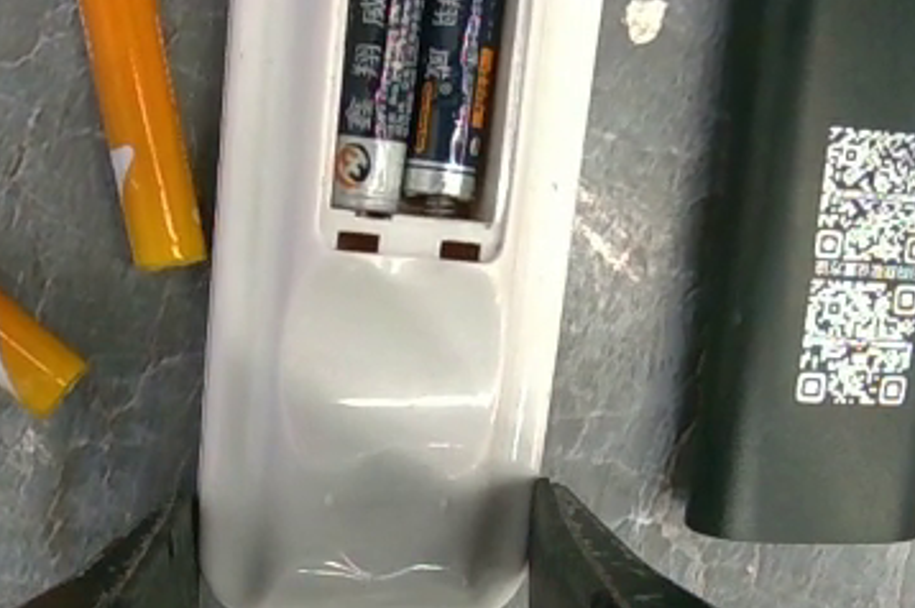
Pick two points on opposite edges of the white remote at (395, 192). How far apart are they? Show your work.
Real size ≈ 4.8 cm
Edges: (218, 181), (573, 205)
Size in the image = √((573 − 218)² + (205 − 181)²) = 356 px
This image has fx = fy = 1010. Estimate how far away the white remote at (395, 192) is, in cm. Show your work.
Depth = focal length × real size ÷ size in the image = 1010 × 4.8 ÷ 356 = 13.6 cm
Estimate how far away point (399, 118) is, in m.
0.130
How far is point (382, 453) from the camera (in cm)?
13.9
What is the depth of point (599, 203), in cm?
15.4
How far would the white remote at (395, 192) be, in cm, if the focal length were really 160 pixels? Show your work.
Depth = focal length × real size ÷ size in the image = 160 × 4.8 ÷ 356 = 2.2 cm
